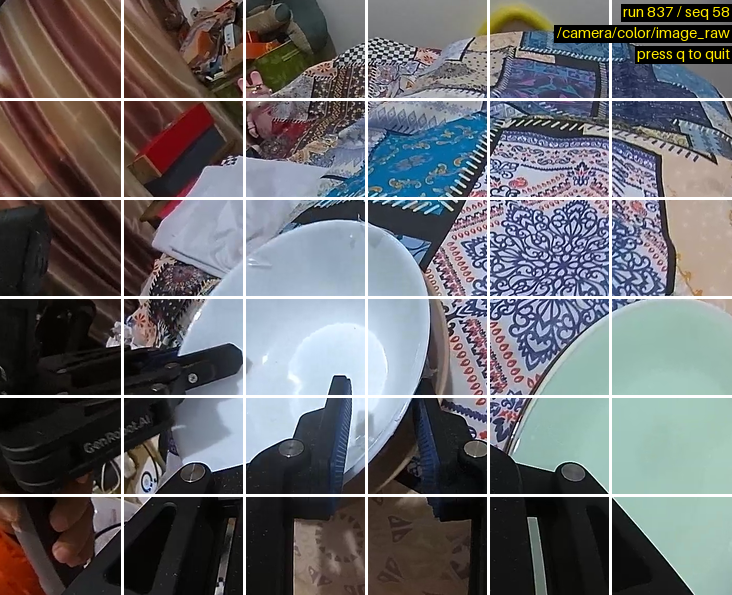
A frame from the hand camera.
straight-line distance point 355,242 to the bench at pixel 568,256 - 140 millimeters
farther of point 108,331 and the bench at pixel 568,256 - Point 108,331
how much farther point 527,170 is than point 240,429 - 94 millimeters
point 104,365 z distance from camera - 141 millimeters
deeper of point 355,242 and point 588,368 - Point 355,242
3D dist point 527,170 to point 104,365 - 351 millimeters
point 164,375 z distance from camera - 127 millimeters
